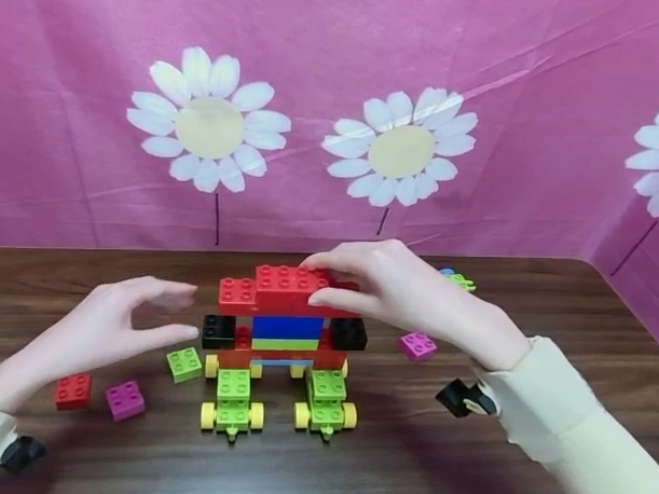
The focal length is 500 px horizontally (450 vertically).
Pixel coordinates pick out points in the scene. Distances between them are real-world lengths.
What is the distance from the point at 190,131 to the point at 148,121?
47 millimetres

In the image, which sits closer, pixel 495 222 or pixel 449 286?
pixel 449 286

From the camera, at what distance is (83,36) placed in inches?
17.97

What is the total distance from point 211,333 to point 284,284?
9.7 centimetres

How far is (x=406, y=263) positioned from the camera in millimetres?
386

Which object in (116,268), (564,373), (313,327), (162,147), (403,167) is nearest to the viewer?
(564,373)

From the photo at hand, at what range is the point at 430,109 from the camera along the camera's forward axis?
56.4cm

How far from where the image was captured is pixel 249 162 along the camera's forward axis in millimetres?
595

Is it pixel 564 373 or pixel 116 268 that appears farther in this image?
pixel 116 268

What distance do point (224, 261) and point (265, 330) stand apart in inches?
11.44

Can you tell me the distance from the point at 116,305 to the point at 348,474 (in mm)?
289

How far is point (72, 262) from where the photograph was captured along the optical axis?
68.1 cm

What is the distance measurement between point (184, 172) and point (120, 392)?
28.3cm

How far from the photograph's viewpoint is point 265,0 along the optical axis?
0.458 metres

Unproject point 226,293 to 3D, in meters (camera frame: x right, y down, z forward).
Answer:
(-0.090, 0.045, 0.428)

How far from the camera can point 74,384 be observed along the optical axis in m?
0.489

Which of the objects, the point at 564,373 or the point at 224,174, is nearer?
the point at 564,373

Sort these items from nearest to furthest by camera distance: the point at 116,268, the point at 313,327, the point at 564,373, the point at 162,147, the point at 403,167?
the point at 564,373, the point at 313,327, the point at 162,147, the point at 403,167, the point at 116,268

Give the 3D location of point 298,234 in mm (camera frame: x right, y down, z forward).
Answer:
(-44, -20, 694)

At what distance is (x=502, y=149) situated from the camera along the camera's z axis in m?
0.639

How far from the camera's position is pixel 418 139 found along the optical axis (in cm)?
59.3

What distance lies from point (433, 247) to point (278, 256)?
233mm

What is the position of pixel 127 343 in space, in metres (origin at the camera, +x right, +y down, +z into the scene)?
(-0.162, 0.086, 0.386)
